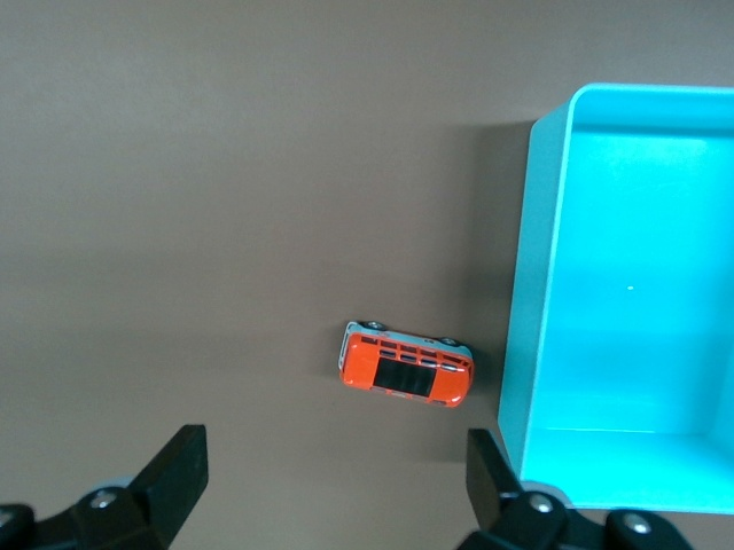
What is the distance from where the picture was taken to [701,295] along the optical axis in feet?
1.348

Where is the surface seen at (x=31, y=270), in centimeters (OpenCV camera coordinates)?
(-32.0, -0.6, 41.6)

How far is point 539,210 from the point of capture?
34.5 centimetres

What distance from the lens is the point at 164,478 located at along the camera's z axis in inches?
4.68

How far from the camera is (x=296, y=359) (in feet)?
1.427

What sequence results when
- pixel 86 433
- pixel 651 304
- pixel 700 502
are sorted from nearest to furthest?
1. pixel 700 502
2. pixel 651 304
3. pixel 86 433

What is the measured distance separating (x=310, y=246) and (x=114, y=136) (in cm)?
19.7

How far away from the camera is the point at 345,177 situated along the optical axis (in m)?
0.396

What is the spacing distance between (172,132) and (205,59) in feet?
0.225

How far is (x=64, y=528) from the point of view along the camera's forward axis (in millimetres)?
99

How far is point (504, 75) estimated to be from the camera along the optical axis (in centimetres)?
37.5

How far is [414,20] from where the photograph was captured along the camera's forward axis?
36.6 cm

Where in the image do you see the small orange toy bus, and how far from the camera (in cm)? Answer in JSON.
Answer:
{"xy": [407, 367], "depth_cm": 37.9}

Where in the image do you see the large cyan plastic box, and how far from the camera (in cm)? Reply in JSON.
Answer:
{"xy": [523, 343], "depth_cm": 37.0}

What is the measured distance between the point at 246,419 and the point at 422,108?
1.131 feet

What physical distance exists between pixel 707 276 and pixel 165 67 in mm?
520

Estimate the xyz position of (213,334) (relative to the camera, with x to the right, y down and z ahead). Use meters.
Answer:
(-0.151, 0.056, 0.429)

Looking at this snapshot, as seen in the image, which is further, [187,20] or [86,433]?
[86,433]
